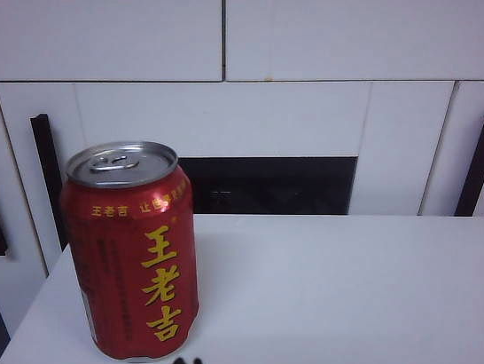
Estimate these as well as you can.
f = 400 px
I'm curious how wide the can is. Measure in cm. 6.0 cm
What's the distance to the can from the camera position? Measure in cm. 17.7 cm
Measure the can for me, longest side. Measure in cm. 11.7 cm
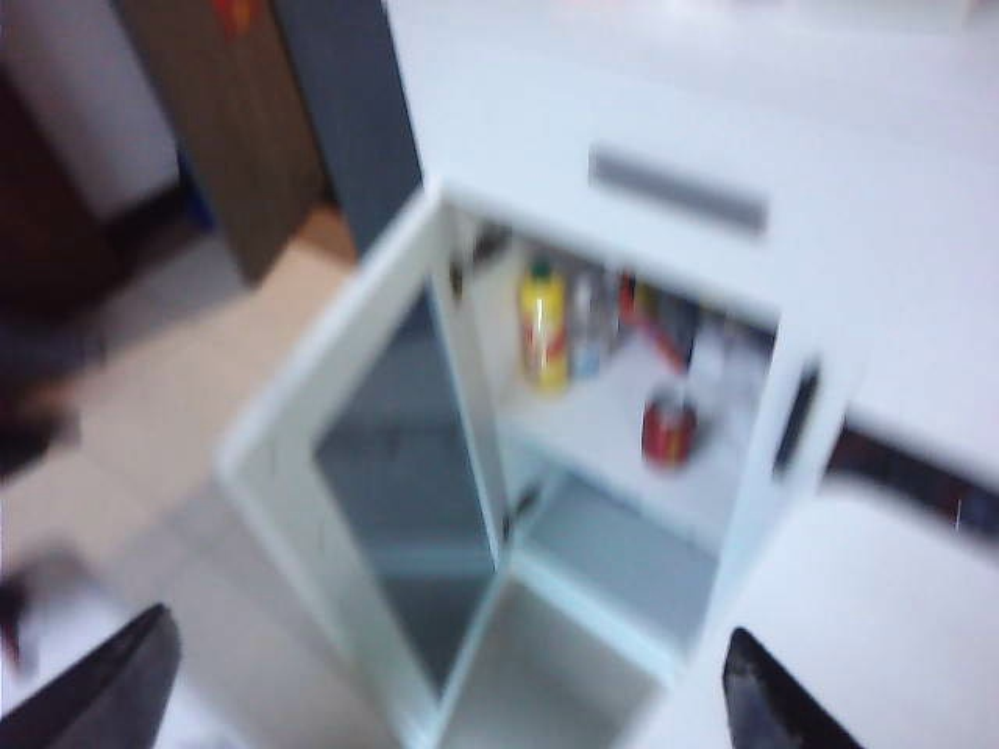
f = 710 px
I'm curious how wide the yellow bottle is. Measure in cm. 6.0 cm
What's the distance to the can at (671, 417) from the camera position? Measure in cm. 87.7 cm
